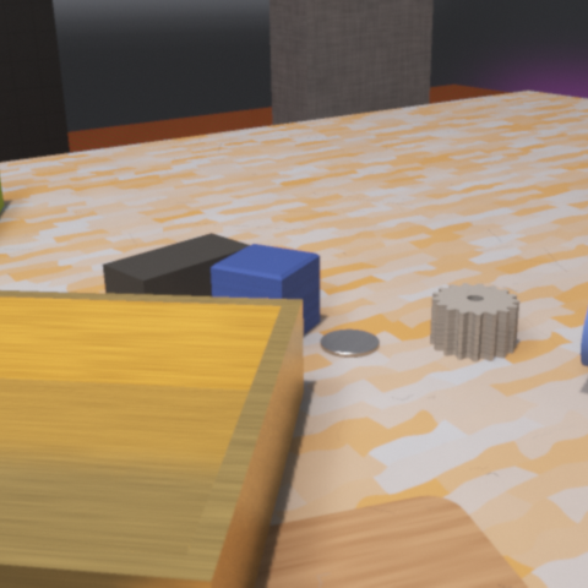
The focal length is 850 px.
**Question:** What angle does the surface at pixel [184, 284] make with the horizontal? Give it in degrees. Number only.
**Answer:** 90

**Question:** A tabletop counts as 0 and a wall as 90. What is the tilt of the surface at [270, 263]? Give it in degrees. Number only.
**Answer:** 0

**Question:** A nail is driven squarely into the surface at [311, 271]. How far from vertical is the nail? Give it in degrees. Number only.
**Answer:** 90

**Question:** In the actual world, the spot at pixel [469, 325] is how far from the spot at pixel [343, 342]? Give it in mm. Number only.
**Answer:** 53

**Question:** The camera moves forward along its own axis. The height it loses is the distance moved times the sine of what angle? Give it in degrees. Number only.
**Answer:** 21

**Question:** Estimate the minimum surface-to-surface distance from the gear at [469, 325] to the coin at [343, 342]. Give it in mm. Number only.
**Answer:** 22

